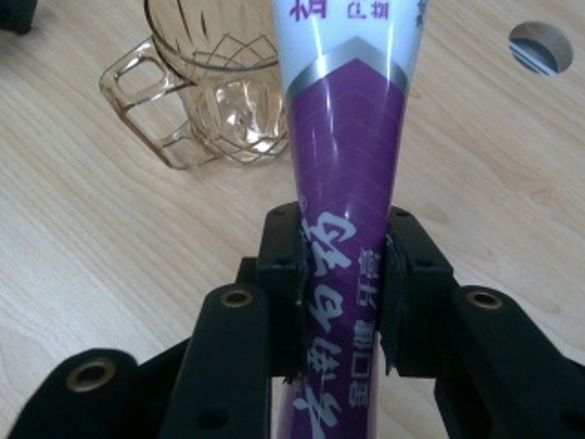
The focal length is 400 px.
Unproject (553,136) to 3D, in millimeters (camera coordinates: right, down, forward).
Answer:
(183, -58, 274)

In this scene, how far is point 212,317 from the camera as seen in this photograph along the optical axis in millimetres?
67

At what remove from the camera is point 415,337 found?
0.078m

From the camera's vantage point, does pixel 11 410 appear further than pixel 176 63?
Yes

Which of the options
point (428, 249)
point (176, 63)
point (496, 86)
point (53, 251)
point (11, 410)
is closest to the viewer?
point (428, 249)

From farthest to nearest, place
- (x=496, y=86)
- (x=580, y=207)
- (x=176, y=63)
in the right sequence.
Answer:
(x=496, y=86) > (x=580, y=207) > (x=176, y=63)

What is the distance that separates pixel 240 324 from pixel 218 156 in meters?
0.193

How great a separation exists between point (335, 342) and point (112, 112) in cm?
24.0

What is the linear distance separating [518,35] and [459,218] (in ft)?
0.573

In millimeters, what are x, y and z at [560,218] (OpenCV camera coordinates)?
(174, -1, 255)

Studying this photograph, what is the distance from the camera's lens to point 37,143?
0.253 meters

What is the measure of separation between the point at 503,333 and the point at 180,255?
0.200 metres

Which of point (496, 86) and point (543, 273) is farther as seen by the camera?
point (496, 86)

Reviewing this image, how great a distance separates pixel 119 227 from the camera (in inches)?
9.38

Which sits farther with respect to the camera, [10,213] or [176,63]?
[10,213]

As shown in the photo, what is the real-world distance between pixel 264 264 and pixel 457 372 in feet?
0.133

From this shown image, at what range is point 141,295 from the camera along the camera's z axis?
0.744 ft

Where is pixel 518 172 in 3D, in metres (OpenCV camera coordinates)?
(0.152, -0.031, 0.264)

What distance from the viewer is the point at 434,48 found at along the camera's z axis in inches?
11.57

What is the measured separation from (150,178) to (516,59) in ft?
0.914

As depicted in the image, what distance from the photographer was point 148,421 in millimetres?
62

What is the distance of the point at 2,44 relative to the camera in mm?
276

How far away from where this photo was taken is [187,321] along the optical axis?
0.733 feet
